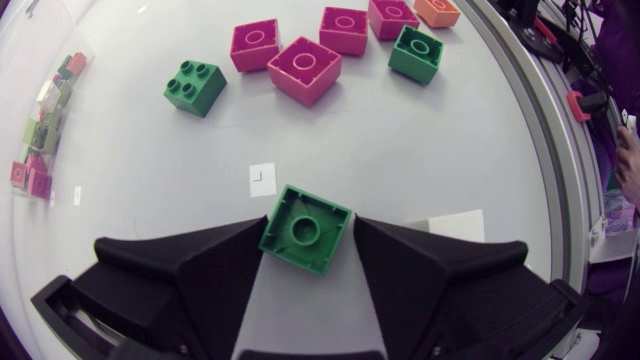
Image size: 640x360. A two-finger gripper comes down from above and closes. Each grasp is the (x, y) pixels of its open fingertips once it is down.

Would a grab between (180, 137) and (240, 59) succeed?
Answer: No

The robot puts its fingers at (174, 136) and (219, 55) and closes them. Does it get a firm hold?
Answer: Yes

